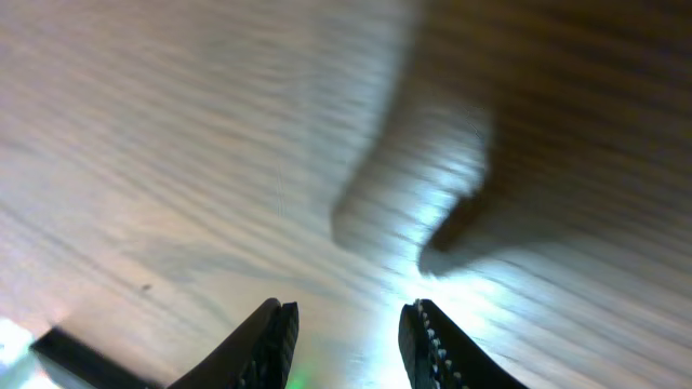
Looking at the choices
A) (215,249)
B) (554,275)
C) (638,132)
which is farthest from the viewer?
(215,249)

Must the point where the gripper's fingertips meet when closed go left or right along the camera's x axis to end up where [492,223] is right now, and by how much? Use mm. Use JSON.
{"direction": "right", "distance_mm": 37}

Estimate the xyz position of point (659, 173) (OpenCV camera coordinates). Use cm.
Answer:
(6.0, -0.4, 6.8)

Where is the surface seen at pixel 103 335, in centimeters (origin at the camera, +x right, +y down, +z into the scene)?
(-17.7, 10.2, 25.1)

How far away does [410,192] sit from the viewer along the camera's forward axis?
3.59 inches

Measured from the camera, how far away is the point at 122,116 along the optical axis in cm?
11.8

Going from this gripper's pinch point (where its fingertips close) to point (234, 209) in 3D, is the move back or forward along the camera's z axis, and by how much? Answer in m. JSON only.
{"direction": "forward", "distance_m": 0.026}

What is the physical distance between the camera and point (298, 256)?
122 millimetres

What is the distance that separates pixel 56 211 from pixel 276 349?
0.526ft

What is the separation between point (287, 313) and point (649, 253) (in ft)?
0.288

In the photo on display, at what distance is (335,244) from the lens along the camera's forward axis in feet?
0.366

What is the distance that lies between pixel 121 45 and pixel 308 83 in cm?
6.2

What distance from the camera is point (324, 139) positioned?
0.093 m

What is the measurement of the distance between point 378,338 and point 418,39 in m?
0.102

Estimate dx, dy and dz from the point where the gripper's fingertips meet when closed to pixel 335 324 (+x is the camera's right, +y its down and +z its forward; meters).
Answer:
(-0.004, 0.016, 0.039)

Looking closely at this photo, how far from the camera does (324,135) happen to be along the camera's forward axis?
0.092 m

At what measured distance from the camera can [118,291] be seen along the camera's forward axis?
19.8 cm

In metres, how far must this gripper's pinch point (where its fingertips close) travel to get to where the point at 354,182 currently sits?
0.037

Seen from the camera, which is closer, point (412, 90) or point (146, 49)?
point (412, 90)

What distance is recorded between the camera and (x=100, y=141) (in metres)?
0.130

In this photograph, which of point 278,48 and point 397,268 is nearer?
point 278,48

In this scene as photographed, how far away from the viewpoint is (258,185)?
111 millimetres

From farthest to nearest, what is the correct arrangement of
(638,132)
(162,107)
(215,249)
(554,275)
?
(215,249) → (162,107) → (554,275) → (638,132)

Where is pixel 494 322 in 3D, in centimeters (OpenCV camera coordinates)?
(4.3, 3.8, 10.3)

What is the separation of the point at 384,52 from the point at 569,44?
0.114 ft

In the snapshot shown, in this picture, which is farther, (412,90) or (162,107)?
(162,107)

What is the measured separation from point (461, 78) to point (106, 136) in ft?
0.411
